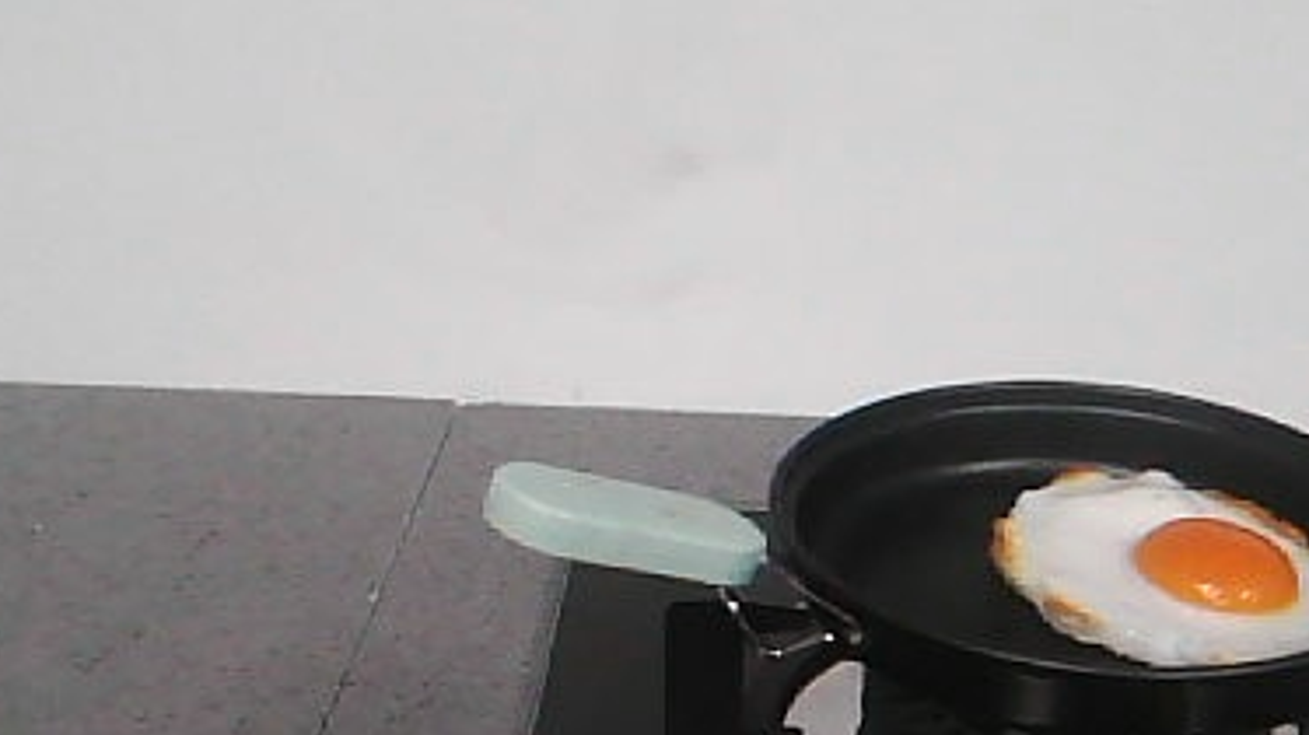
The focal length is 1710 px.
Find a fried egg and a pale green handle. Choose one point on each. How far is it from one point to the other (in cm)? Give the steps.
Fried egg: pixel (1163, 572), depth ≈ 43.1 cm
Pale green handle: pixel (565, 512), depth ≈ 36.3 cm
Difference in the image plane ≈ 14.2 cm
Depth difference = 43.1 - 36.3 = 6.8 cm
Straight-line distance = sqrt(difference in the image plane^2 + depth difference^2) = sqrt(14.2^2 + 6.8^2) = 15.7 cm
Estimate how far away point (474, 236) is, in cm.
67.7
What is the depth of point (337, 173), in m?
0.66
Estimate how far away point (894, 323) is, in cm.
70.1
